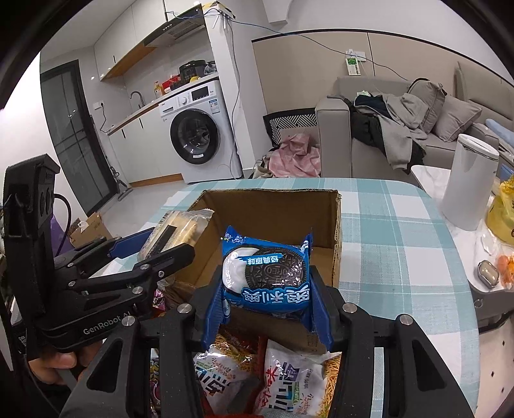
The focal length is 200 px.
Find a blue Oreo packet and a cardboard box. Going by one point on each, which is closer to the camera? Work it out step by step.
Blue Oreo packet: at (266, 276), depth ≈ 9.5 cm
Cardboard box: at (100, 231), depth ≈ 110.2 cm
Depths: 9.5 < 110.2
Closer to the camera: blue Oreo packet
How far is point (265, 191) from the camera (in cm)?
24.8
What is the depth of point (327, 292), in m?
0.084
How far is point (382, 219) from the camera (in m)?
0.310
